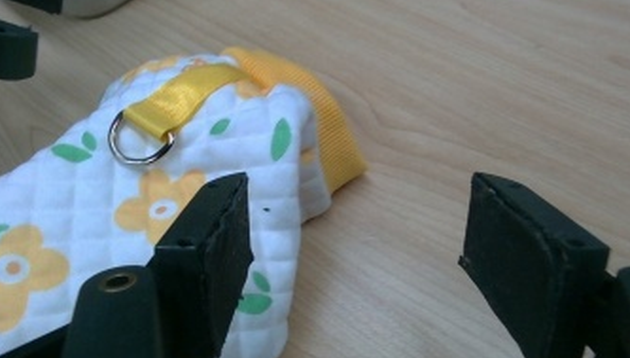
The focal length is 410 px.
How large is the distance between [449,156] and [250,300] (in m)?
0.116

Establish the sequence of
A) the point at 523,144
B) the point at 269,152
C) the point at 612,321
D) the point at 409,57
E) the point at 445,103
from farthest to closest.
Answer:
the point at 409,57 > the point at 445,103 > the point at 523,144 > the point at 269,152 > the point at 612,321

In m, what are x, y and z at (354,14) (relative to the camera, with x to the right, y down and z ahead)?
(0.026, -0.107, 0.264)

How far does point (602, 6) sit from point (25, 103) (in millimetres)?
357

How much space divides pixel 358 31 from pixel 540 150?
5.08 inches

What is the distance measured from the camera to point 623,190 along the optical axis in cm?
16.9

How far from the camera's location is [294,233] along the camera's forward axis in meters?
0.138

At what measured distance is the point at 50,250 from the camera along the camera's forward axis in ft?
0.411

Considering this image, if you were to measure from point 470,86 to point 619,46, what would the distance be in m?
0.083

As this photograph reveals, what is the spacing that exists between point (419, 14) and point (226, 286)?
0.751ft

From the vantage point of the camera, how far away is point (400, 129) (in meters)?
0.205

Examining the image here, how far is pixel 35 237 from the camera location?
12.6cm

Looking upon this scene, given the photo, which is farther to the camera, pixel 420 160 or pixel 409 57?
pixel 409 57

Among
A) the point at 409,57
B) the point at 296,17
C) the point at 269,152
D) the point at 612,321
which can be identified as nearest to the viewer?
the point at 612,321

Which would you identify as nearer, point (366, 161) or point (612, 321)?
point (612, 321)

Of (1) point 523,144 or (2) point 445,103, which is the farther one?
(2) point 445,103

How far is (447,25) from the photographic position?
244 mm

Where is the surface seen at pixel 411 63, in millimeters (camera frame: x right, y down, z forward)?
(55, -65, 230)

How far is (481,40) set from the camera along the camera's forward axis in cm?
23.2

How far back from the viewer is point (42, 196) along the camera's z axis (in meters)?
0.130

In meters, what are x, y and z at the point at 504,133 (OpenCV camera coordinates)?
(0.091, -0.022, 0.194)

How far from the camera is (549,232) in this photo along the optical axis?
0.234 ft
